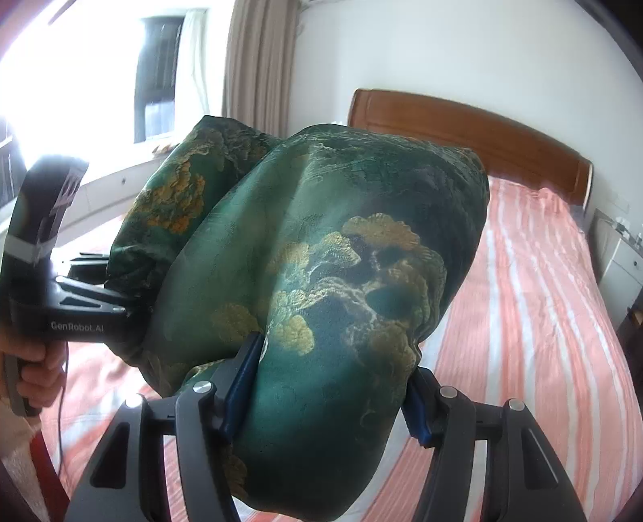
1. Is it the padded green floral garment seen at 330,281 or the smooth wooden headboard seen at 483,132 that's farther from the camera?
The smooth wooden headboard lies farther out.
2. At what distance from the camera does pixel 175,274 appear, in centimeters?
12.2cm from the camera.
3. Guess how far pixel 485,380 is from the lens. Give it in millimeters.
Around 267mm.
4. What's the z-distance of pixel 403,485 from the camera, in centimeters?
Around 15.7cm.
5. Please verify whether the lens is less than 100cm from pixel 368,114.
No.
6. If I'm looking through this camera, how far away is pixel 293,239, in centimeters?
The depth is 10.8cm.
